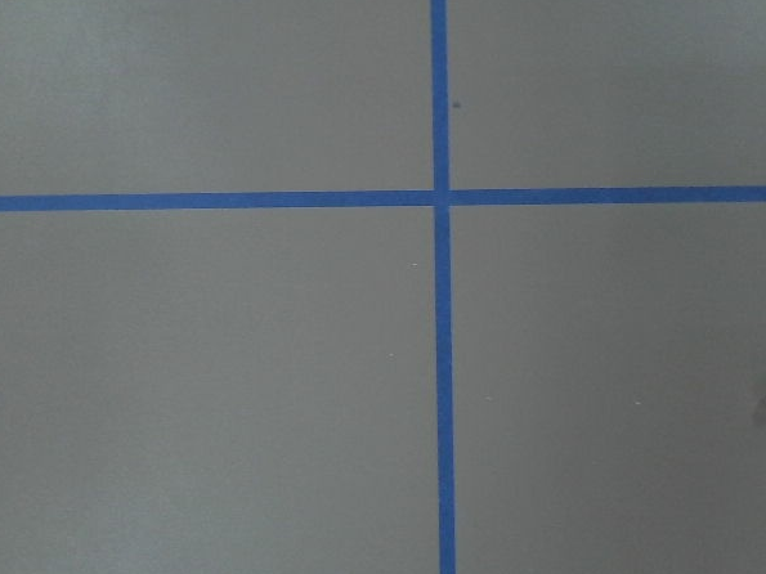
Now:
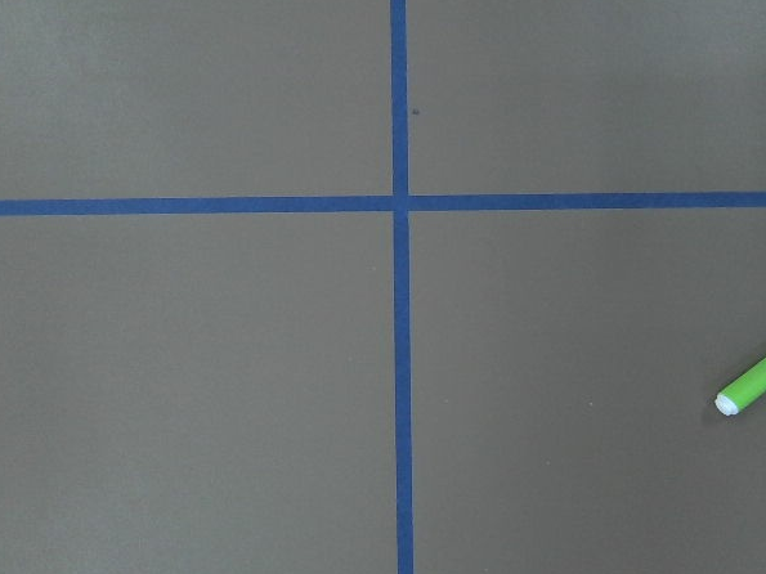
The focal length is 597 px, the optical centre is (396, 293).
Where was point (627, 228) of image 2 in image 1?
[676, 222]
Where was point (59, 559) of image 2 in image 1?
[104, 550]
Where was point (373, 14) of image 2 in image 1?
[414, 5]
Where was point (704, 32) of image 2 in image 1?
[758, 19]
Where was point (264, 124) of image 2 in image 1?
[304, 118]
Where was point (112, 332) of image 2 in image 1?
[154, 327]
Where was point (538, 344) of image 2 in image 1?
[582, 341]
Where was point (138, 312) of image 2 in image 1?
[180, 307]
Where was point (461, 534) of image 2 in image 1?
[502, 533]
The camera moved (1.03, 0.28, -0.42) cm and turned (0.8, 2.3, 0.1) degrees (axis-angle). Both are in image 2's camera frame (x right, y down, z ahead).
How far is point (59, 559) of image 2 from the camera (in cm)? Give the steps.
Same point in image 1: (104, 550)
Lens distortion: small
Without the rotation = (104, 550) rotated by (-0.8, -2.3, -0.1) degrees = (72, 566)
Parallax in x = 72 − 59 = 13 px
Pixels from centre = 72 − 396 = -324 px
Depth = (focal length × move right − pixels from centre × move ahead) ÷ parallax = (597 × 1.03 − (-324) × (-0.42)) ÷ 13 = (614.91 − 136.08) ÷ 13 = 478.83 ÷ 13 = 36.8 cm
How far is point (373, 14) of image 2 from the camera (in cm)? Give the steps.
Same point in image 1: (414, 5)
Lens distortion: small
Without the rotation = (414, 5) rotated by (-0.8, -2.3, -0.1) degrees = (389, 15)
Parallax in x = 389 − 373 = 16 px
Pixels from centre = 389 − 396 = -7 px
Depth = (focal length × move right − pixels from centre × move ahead) ÷ parallax = (597 × 1.03 − (-7) × (-0.42)) ÷ 16 = (614.91 − 2.94) ÷ 16 = 611.97 ÷ 16 = 38.2 cm
